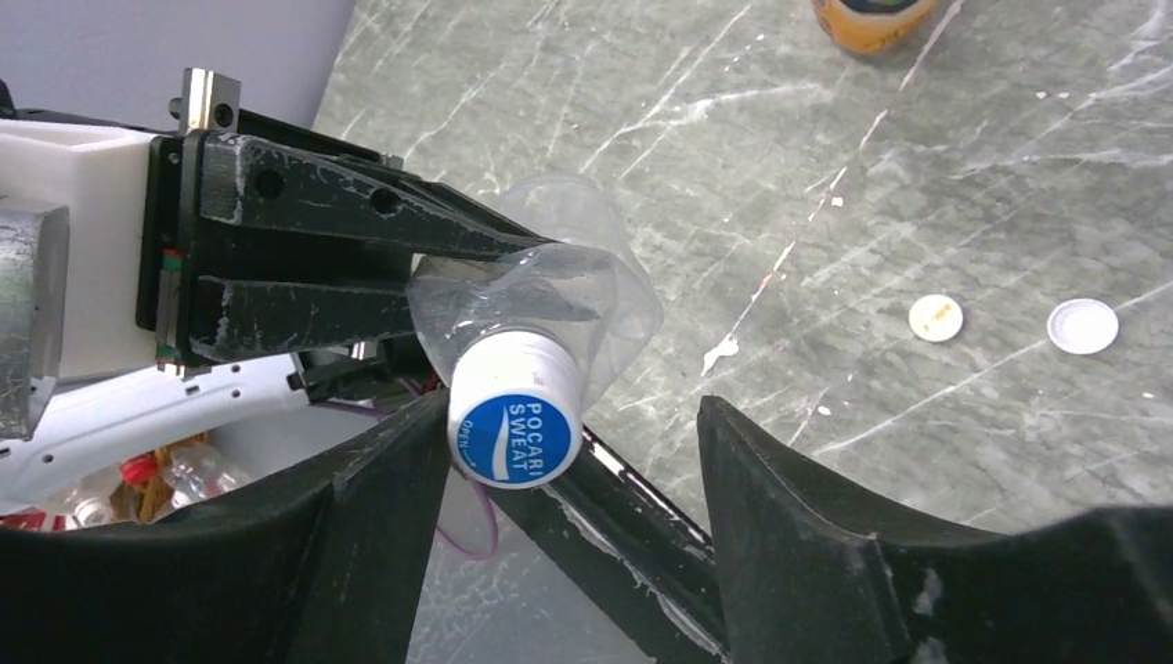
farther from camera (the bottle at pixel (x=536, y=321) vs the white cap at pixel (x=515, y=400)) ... bottle
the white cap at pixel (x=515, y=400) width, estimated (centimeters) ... 2.8
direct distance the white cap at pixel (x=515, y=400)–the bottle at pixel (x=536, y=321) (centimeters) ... 3.5
